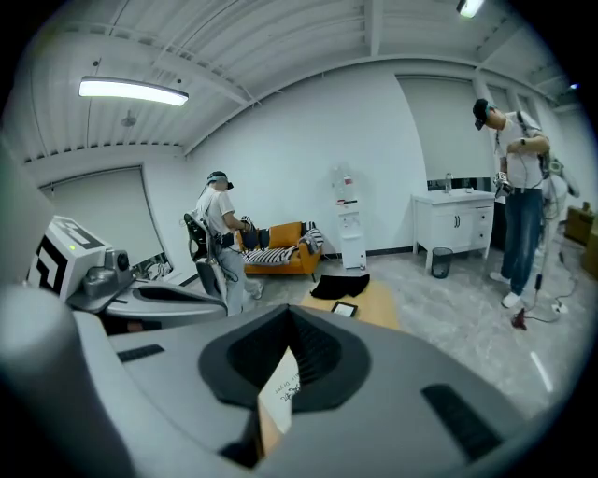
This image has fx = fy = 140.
**Question:** The point at (x=297, y=198) — depth? In m, please. No need to be exact.
**Answer:** 1.9

**Question:** What is the depth value of the point at (x=269, y=152)? In m, please. No need to be exact.
**Answer:** 1.9

**Question:** I want to know how far the point at (x=315, y=190) is from the camera. In m, please. No need to be exact.
**Answer:** 1.8

